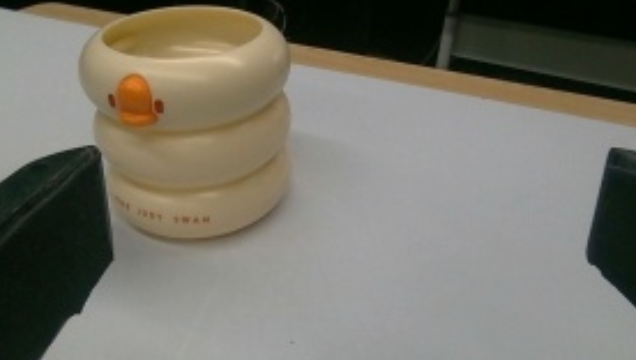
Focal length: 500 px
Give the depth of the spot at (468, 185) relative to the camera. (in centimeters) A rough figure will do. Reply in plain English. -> In this image, the depth of the spot at (468, 185) is roughly 31 cm.
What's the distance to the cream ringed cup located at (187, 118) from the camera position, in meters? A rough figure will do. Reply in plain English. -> Looking through the camera, the cream ringed cup located at (187, 118) is about 0.21 m away.
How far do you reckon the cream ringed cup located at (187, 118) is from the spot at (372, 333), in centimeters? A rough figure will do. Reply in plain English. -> The actual distance between the cream ringed cup located at (187, 118) and the spot at (372, 333) is close to 12 cm.
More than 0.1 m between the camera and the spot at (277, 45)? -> Yes
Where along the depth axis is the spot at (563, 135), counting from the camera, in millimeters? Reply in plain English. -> The distance between the lens and the spot at (563, 135) is 359 mm.
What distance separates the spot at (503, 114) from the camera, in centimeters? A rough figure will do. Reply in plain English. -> Relative to the camera, the spot at (503, 114) sits at a depth of 38 cm.
